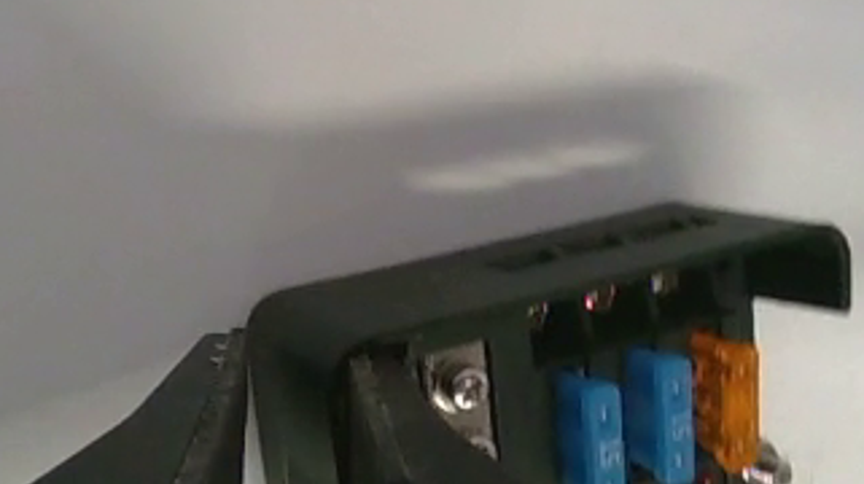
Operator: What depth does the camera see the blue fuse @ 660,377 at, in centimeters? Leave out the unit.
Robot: 15.5
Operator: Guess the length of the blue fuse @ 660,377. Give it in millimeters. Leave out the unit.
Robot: 20
